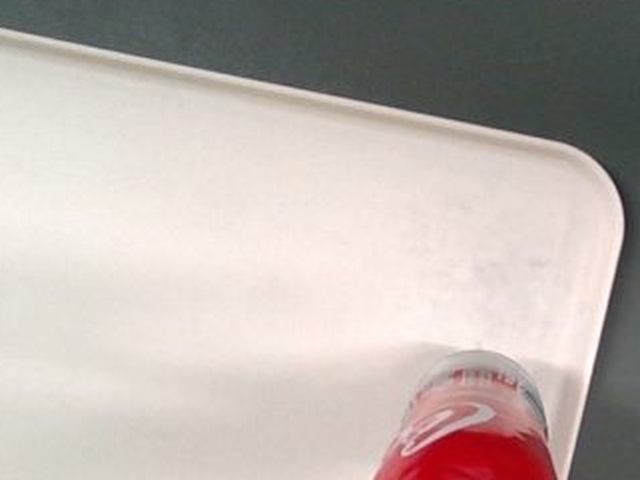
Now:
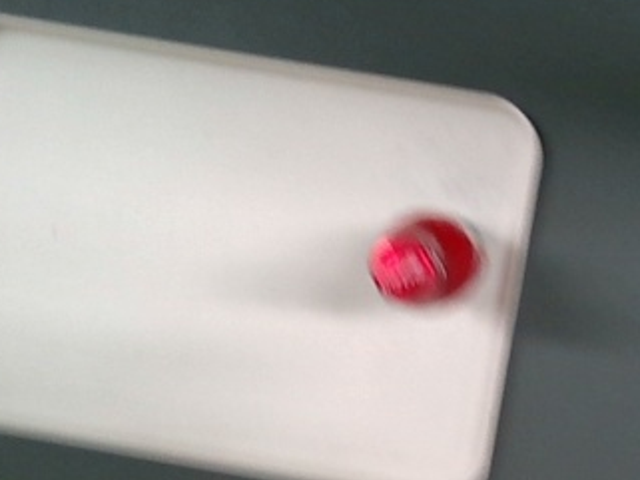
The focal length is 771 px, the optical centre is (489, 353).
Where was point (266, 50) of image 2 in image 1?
[222, 60]
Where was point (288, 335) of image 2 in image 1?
[245, 471]
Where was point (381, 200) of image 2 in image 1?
[386, 284]
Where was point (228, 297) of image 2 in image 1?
[160, 414]
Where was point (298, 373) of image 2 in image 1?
out of view
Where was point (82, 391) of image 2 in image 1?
out of view
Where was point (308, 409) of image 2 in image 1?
out of view
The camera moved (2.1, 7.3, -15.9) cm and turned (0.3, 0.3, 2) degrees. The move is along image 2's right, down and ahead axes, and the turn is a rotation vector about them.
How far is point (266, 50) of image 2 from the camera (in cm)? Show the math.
Match in image 1: (222, 60)
Lens distortion: small
Corrected for the turn = (222, 60) rotated by (-0.3, -0.3, -2) degrees = (208, 74)
Parallax in x = 208 - 266 = -58 px
Pixels from centre = 208 - 489 = -281 px
Depth = (focal length * move right - pixels from centre * move ahead) / parallax = (771 * 2.1 - (-281) * (-15.9)) / (-58) = (1619.1 - 4467.9) / (-58) = -2848.8 / (-58) = 49.1 cm
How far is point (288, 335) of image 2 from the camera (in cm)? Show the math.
Match in image 1: (245, 471)
Lens distortion: small
Corrected for the turn = (245, 471) rotated by (-0.3, -0.3, -2) degrees = (245, 484)
Parallax in y = 484 - 335 = 149 px
Pixels from centre = 484 - 353 = 131 px
Depth = (focal length * move down - pixels from centre * move ahead) / parallax = (771 * 7.3 - 131 * (-15.9)) / 149 = (5628.3 - (-2082.9)) / 149 = 7711.2 / 149 = 51.8 cm
